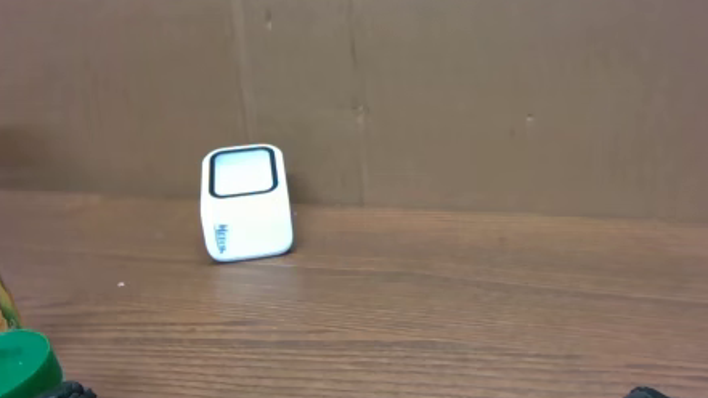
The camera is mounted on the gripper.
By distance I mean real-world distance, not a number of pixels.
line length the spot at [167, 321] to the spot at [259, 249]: 123 millimeters
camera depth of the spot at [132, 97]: 700 millimeters
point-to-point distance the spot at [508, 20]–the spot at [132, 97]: 482 millimeters
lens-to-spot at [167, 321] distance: 450 millimeters
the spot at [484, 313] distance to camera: 430 millimeters
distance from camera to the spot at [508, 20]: 535 millimeters
